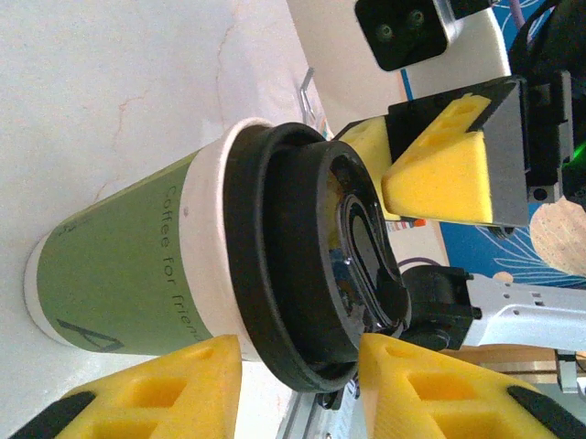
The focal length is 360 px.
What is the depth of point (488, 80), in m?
0.171
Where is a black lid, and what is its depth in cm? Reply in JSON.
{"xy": [314, 272], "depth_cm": 8.8}
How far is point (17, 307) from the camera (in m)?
0.142
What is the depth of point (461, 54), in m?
0.172
